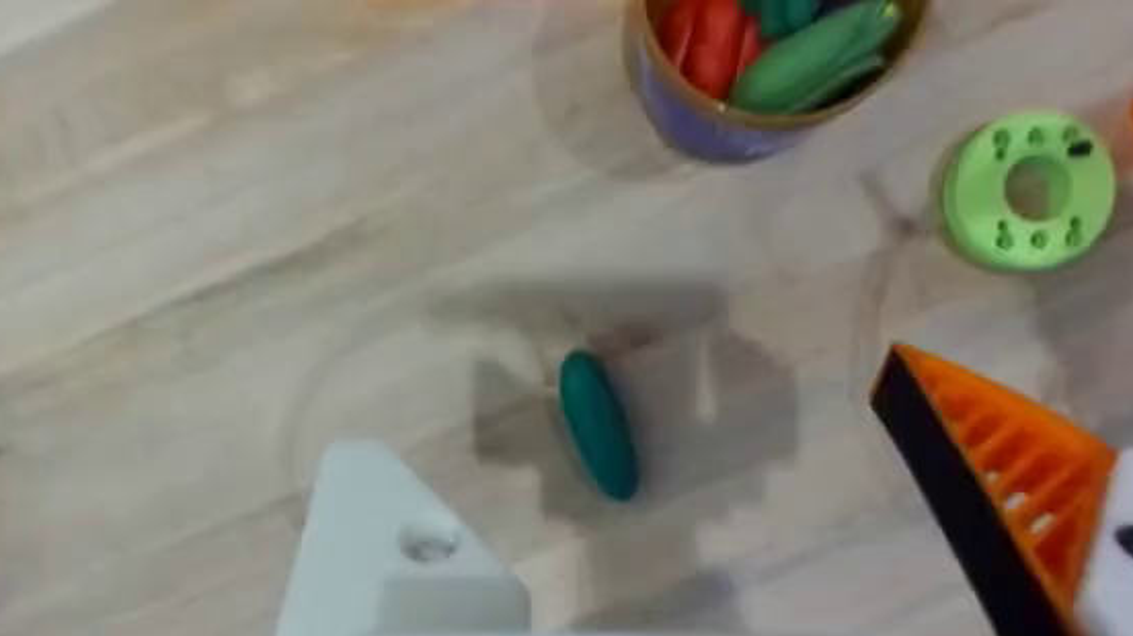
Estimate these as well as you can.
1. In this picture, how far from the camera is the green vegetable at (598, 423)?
44.2 centimeters
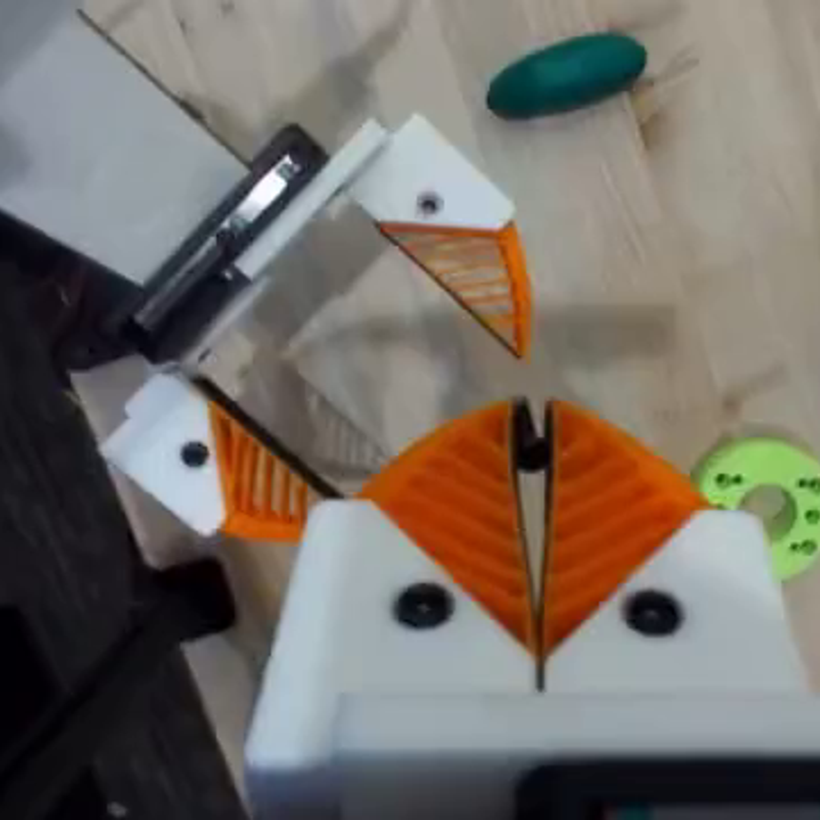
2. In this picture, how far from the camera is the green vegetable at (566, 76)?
45.0 centimeters
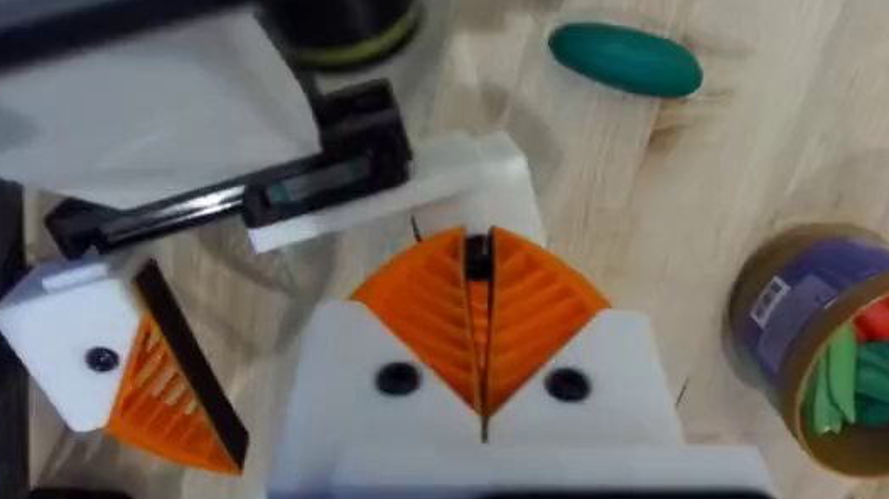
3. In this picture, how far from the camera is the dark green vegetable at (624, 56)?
33.4 centimeters
